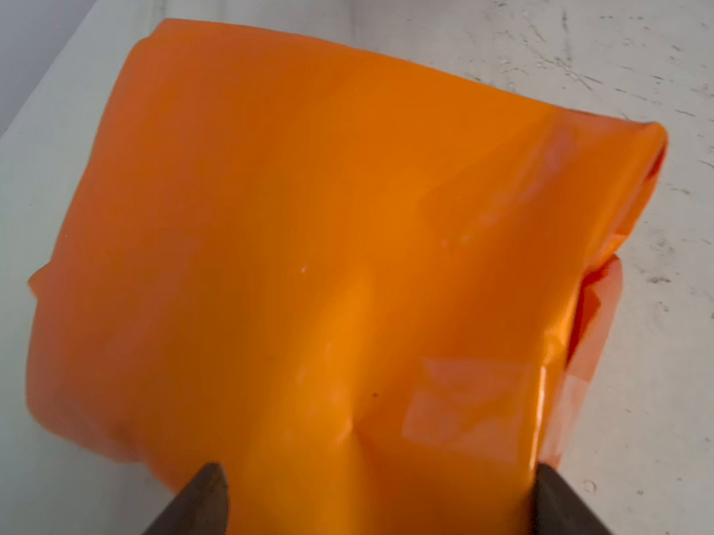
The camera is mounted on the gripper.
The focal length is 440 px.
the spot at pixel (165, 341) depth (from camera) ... 5.6 inches
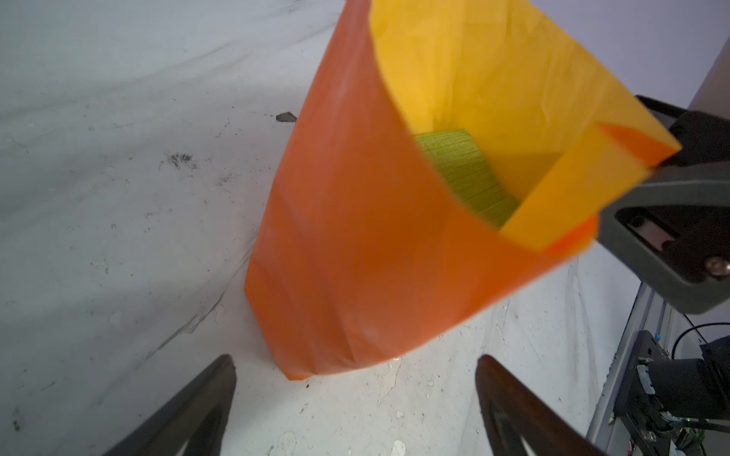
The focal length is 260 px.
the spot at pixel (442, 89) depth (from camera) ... 6.3 inches
